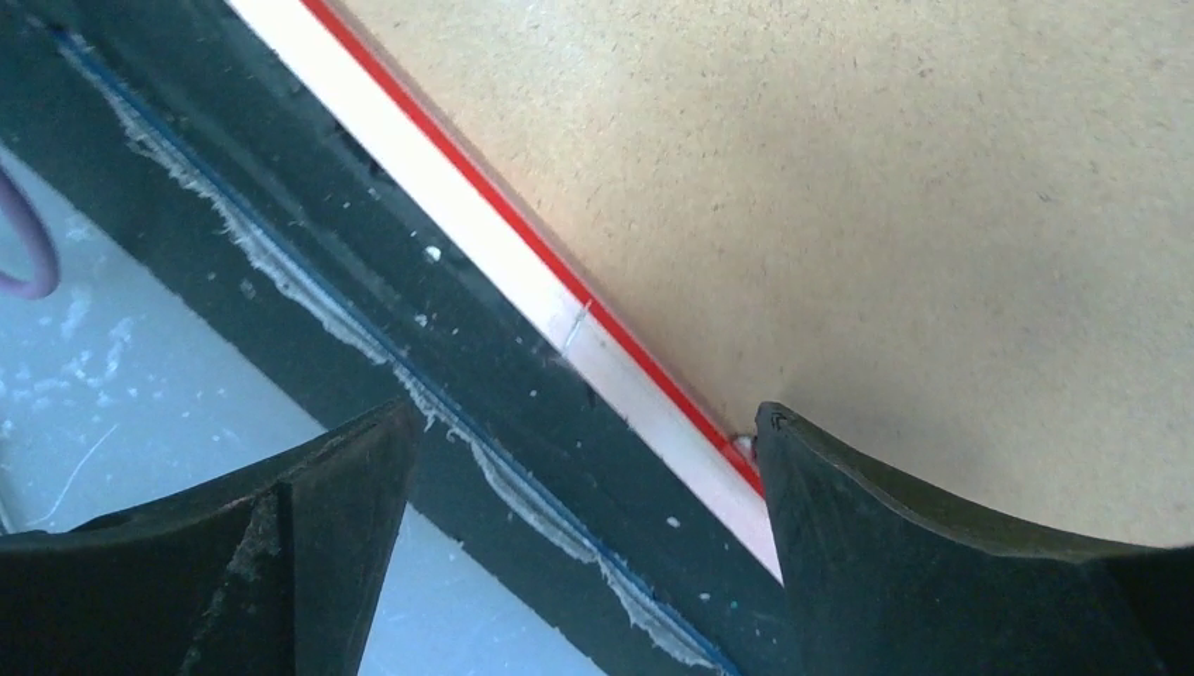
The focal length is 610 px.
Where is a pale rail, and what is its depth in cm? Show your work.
Position in the image: (466, 209)
Opposite edges: (501, 292), (550, 246)
Span in the image = sqrt((550 - 501)**2 + (292 - 246)**2) = 67 px
Actual span ~ 1.9 cm
Distance from the camera = focal length * actual span / span in the image = 610 * 1.9 / 67 = 17.3 cm
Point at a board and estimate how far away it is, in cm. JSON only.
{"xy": [875, 211], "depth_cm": 13.4}
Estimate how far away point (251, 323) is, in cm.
21.6
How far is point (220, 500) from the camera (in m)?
0.08
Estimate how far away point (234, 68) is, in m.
0.17
